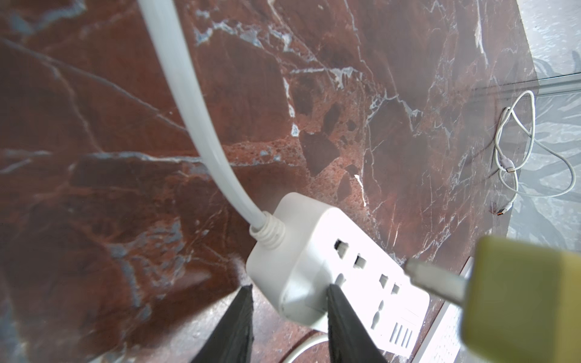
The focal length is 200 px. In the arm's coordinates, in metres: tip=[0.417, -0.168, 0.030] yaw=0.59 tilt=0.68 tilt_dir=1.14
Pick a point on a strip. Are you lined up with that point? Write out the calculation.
Strip: pixel (330, 267)
Going straight down, the gripper lands at: (289, 295)
Offset right in the picture ~ 0.015 m
Offset up in the picture ~ 0.013 m
Picture right, in the arm's axes = (cos(yaw), sin(yaw)) = (cos(0.59), sin(0.59)) = (0.831, 0.556)
Picture up, in the arm's axes = (-sin(yaw), cos(yaw)) = (-0.556, 0.831)
Move = offset right * picture right + offset up * picture up = 0.015 * (0.831, 0.556) + 0.013 * (-0.556, 0.831) = (0.005, 0.019) m
New position = tip + move = (0.417, -0.168) + (0.005, 0.019) = (0.422, -0.149) m
Length of the move = sqrt(0.005**2 + 0.019**2) = 0.01965 m
Lined up (within 0.02 m)? 0.01965 < 0.02, so yes
